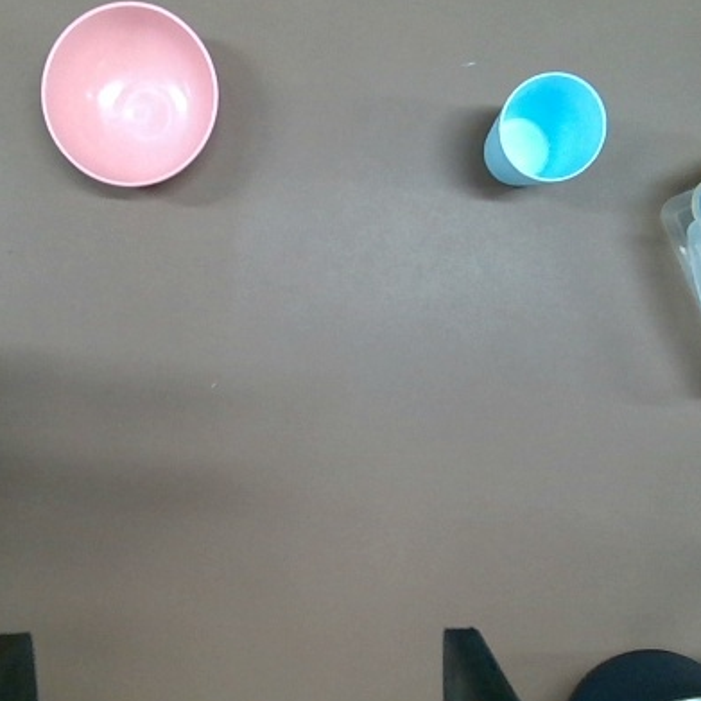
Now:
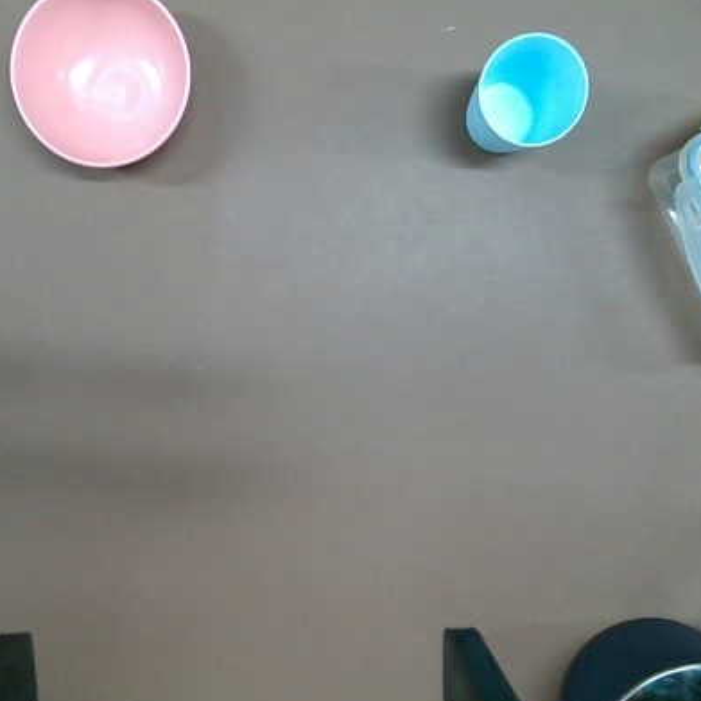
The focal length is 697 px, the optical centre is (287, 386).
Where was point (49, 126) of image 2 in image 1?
[76, 144]
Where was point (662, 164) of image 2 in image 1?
[675, 201]
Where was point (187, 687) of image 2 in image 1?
out of view
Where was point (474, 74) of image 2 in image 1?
[493, 108]
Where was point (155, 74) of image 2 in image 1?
[182, 98]
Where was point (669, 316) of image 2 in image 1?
[678, 350]
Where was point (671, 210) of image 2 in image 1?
[682, 247]
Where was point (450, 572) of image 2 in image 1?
[455, 597]
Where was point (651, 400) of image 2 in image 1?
[658, 433]
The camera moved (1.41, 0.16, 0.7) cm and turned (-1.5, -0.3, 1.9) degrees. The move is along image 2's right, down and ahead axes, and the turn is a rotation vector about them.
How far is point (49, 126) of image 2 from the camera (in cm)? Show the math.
Same point in image 1: (76, 144)
Lens distortion: small
Corrected for the turn = (76, 144) rotated by (1.5, 0.3, -1.9) degrees = (70, 131)
Shift in x = 70 - 49 = 21 px
Pixels from centre = 70 - 287 = -217 px
Depth = (focal length * move right - pixels from centre * move ahead) / shift = (697 * 1.41 - (-217) * 0.7) / 21 = (982.77 - (-151.9)) / 21 = 1134.67 / 21 = 54.0 cm
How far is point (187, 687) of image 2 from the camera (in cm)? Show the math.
Same point in image 1: out of view, so can't triangulate
Depth by eye: about 64.4 cm
